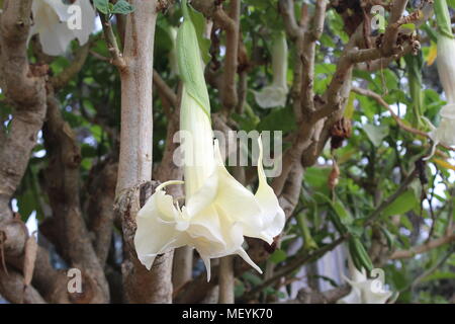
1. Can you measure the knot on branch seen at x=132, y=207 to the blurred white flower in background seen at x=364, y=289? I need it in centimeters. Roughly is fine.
A straight line from the knot on branch seen at x=132, y=207 to the blurred white flower in background seen at x=364, y=289 would be 78 cm long.
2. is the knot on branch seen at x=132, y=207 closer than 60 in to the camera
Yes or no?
yes
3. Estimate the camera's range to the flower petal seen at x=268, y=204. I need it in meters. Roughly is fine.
Along the camera's viewing axis, the flower petal seen at x=268, y=204 is 1.01 m out.
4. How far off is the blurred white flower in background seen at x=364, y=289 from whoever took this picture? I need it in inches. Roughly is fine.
From the viewpoint of this photo, the blurred white flower in background seen at x=364, y=289 is 68 in away.
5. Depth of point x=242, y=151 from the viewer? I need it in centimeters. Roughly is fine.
Point x=242, y=151 appears at a camera distance of 161 cm.
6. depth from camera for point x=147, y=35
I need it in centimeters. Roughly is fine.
In this image, the depth of point x=147, y=35 is roughly 117 cm.
